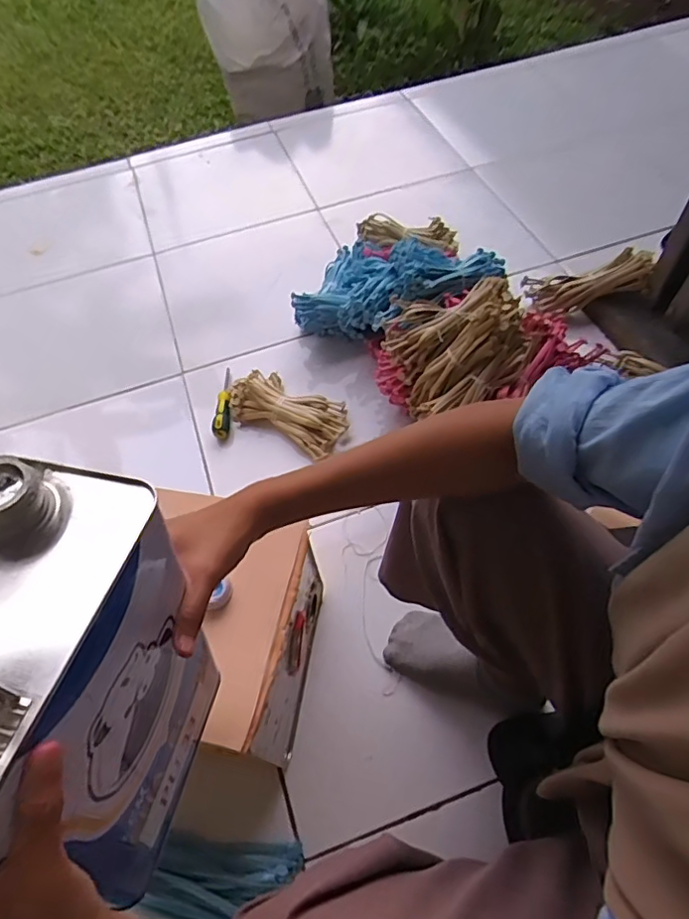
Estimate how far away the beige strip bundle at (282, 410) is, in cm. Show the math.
Endpoints: (232, 384), (344, 440)
Actual size: about 21.6 cm
Apparent size = sqrt((344 - 232)^2 + (440 - 384)^2) = 125 px
Focal length: about 550 px
Depth = focal length * actual size / apparent size = 550 * 21.6 / 125 = 95.0 cm
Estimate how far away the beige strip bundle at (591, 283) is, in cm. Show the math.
Endpoints: (525, 297), (657, 259)
Actual size: about 24.8 cm
Apparent size = sqrt((657 - 525)^2 + (297 - 259)^2) = 137 px
Depth = focal length * actual size / apparent size = 550 * 24.8 / 137 = 99.6 cm
